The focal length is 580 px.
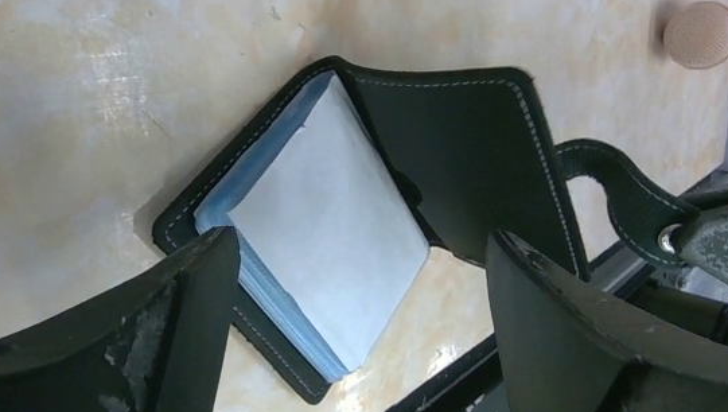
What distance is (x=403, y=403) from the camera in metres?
0.28

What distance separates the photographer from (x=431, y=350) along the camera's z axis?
0.29m

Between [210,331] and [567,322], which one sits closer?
[567,322]

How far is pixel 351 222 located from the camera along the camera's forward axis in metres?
0.21

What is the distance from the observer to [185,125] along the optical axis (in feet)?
0.56

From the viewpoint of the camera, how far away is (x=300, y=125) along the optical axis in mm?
190

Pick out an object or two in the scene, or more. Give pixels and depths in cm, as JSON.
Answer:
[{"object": "card holder", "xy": [464, 164], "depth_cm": 18.9}]

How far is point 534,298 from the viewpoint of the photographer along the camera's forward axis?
0.11 m

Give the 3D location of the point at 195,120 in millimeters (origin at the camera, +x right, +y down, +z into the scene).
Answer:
(-50, -26, 172)

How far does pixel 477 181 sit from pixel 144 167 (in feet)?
0.34

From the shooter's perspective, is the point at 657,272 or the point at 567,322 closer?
the point at 567,322

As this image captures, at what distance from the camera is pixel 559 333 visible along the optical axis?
0.10 metres

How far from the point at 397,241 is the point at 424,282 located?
1.96 inches

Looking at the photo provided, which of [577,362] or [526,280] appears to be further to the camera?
[526,280]

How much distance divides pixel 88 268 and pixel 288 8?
0.10 m

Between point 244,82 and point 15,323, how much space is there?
0.09 metres

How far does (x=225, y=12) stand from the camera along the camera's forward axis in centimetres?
17.2

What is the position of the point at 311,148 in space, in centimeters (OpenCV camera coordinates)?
(-1.8, -1.9, 19.3)
